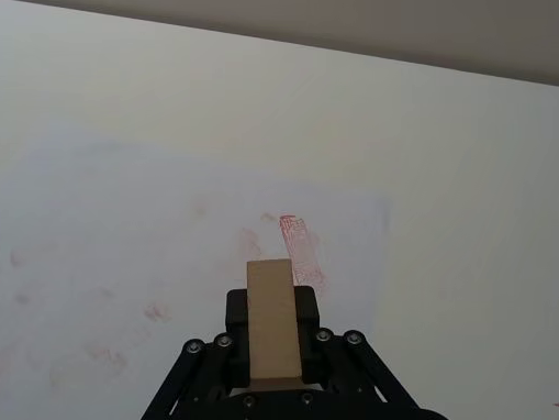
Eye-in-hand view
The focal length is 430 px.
Point to a small tan wooden block.

(x=271, y=317)

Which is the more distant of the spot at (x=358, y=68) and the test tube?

no test tube in this image

which one is more distant the spot at (x=82, y=366) or the white sheet located at (x=130, y=225)

the white sheet located at (x=130, y=225)

